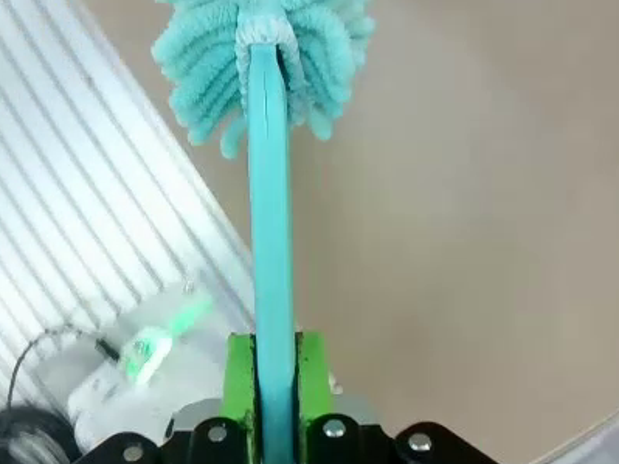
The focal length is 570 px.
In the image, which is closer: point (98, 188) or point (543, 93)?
point (543, 93)

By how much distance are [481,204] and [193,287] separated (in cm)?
29.9

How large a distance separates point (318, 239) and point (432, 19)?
17.5cm

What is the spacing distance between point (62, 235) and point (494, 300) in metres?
0.422

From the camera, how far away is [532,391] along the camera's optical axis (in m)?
0.429

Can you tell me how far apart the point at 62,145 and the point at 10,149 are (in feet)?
0.204

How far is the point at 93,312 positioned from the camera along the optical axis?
22.78 inches

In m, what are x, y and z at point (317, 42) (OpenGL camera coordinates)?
(0.003, 0.048, -0.139)

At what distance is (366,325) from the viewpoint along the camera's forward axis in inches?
16.77

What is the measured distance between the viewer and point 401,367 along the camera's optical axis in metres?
0.433

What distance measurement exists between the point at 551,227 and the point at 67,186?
0.451 metres

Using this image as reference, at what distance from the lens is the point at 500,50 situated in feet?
1.195

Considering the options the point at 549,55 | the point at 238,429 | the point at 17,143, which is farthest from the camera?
the point at 17,143

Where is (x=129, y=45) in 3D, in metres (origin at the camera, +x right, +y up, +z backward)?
(-0.129, 0.136, -0.384)

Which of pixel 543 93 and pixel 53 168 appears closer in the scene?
pixel 543 93

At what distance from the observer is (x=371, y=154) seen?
0.391m

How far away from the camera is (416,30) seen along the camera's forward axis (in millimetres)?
366

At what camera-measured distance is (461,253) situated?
404 millimetres

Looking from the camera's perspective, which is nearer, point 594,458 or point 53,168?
point 53,168

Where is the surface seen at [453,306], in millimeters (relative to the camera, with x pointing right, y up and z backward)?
(109, -56, -415)

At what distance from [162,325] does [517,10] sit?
443 mm

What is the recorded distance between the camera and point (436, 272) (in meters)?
0.410

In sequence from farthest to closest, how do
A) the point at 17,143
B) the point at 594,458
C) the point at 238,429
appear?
1. the point at 594,458
2. the point at 17,143
3. the point at 238,429
